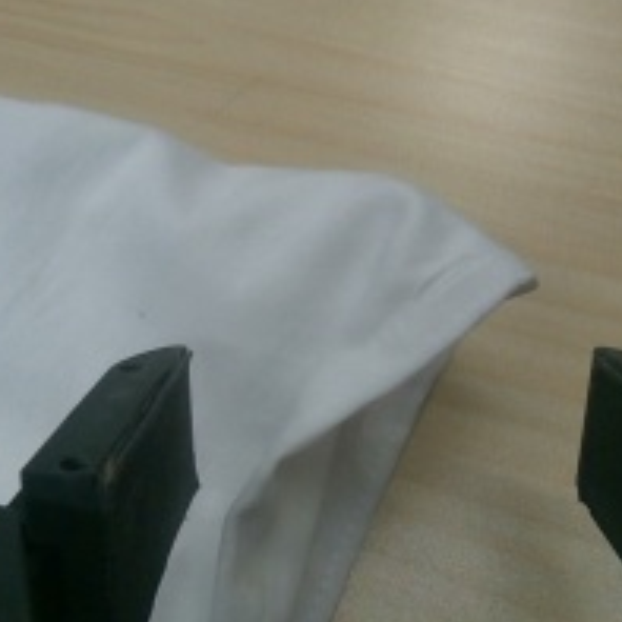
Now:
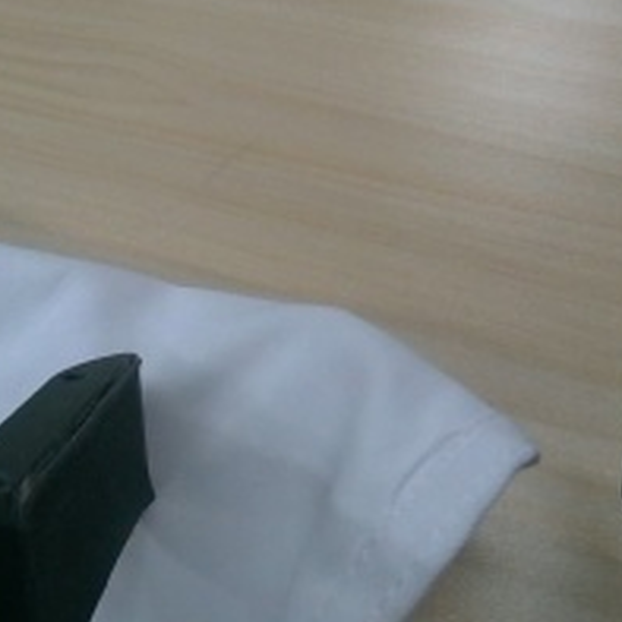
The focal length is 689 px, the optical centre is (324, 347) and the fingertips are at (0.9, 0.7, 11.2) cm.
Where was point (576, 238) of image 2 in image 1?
[546, 156]
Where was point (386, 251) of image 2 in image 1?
[385, 164]
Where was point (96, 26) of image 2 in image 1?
out of view
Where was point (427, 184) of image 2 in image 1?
[420, 112]
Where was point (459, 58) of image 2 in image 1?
[446, 13]
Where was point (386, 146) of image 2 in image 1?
[383, 81]
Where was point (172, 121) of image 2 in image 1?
[189, 57]
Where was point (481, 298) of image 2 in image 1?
[467, 201]
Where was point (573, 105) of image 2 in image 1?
[543, 53]
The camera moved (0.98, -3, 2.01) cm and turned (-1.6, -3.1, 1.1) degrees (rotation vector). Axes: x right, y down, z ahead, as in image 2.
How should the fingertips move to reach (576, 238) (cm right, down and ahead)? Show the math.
In image 1: (546, 156)
Lens distortion: small
With the camera's turn undone = (546, 156) rotated by (1.6, 3.1, -1.1) degrees = (586, 126)
Parallax in y = 126 - 238 = -112 px
Pixels from centre = 126 - 347 = -221 px
Depth = (focal length * move down - pixels from centre * move ahead) / parallax = (689 * (-3) - (-221) * 2.01) / (-112) = (-2067 - (-444.21)) / (-112) = -1622.79 / (-112) = 14.5 cm
Right of the camera = (x - centre x) * depth / focal length = (576 - 324) * 14.5 / 689 = 5.3 cm
Down from the camera = (y - centre y) * depth / focal length = (238 - 347) * 14.5 / 689 = -2.3 cm
Offset = (right, down, depth) - fingertips = (5.3, -2.3, 14.5) - (0.9, 0.7, 11.2) = (4.4, -3.0, 3.3) cm
Would closing now pinch that exact spot? no
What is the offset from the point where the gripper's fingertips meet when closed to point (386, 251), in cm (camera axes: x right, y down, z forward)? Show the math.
In image 1: (385, 164)
Lens distortion: small
With the camera's turn undone = (385, 164) rotated by (1.6, 3.1, -1.1) degrees = (420, 141)
Parallax in y = 141 - 251 = -110 px
Pixels from centre = 141 - 347 = -206 px
Depth = (focal length * move down - pixels from centre * move ahead) / parallax = (689 * (-3) - (-206) * 2.01) / (-110) = (-2067 - (-414.06)) / (-110) = -1652.94 / (-110) = 15.0 cm
Right of the camera = (x - centre x) * depth / focal length = (386 - 324) * 15.0 / 689 = 1.3 cm
Down from the camera = (y - centre y) * depth / focal length = (251 - 347) * 15.0 / 689 = -2.1 cm
Offset = (right, down, depth) - fingertips = (1.3, -2.1, 15.0) - (0.9, 0.7, 11.2) = (0.4, -2.8, 3.8) cm
Would closing now pinch that exact spot? no
